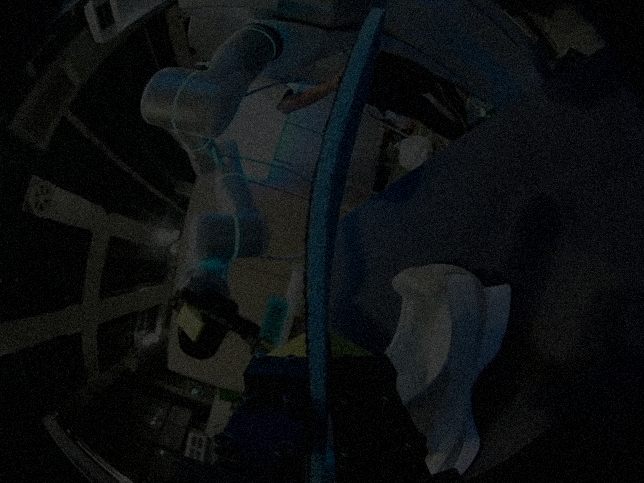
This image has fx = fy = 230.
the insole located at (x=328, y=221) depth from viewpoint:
0.056 meters
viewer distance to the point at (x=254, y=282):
2.169 meters
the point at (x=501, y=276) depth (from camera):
0.184 meters
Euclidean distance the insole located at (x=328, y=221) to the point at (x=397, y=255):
0.383 meters
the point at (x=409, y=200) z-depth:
0.424 meters
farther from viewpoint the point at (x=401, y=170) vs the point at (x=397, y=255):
the point at (x=401, y=170)
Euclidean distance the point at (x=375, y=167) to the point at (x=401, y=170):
0.505 meters
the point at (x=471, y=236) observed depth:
0.246 meters
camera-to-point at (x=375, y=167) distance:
2.493 meters
